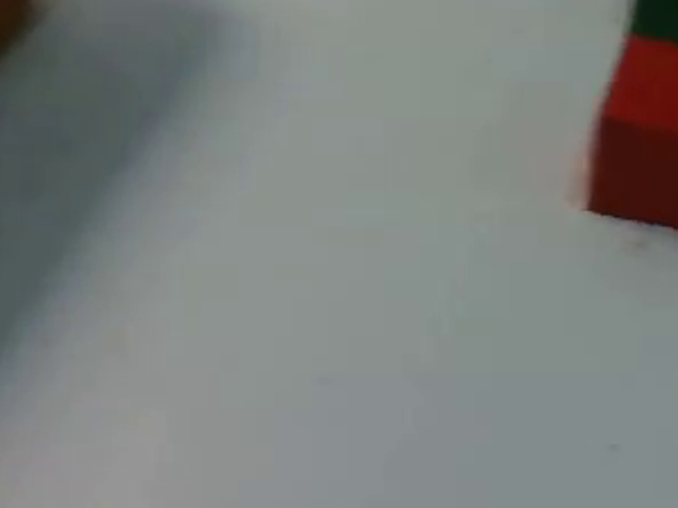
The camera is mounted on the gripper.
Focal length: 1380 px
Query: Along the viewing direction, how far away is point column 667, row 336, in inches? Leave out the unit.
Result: 19.3
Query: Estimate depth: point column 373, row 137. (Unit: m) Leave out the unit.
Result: 0.573
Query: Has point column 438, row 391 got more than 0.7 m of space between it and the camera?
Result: Nope.
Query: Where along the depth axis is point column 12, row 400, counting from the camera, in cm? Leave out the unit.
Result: 49.1
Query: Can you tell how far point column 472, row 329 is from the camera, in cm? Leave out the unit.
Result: 49.8
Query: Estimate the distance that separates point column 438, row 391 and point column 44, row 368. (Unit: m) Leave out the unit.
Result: 0.140
